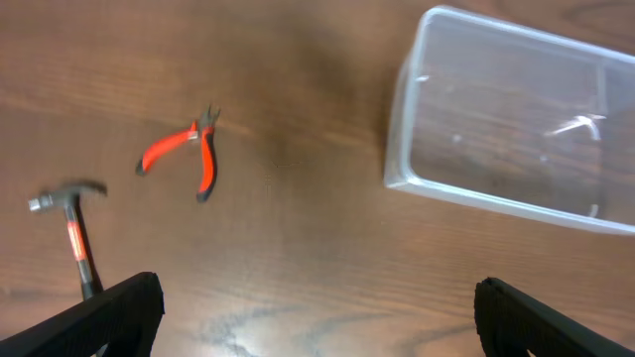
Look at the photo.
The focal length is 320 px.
If the image were mistakenly rotated 180 degrees, which side of centre would the hammer at (63, 197) land on, left or right?
=> right
If the arm must grab whichever item is horizontally nearer the right edge of the image, which does it take, the hammer at (63, 197) or the pliers at (199, 132)?
=> the pliers
If the pliers at (199, 132) were shoved to the left across the picture, would it head toward the edge or the middle?
=> the edge
If y increases upward from the bottom of the image, is the y of the pliers at (199, 132) minus the y of the hammer at (63, 197) positive or negative?
=> positive
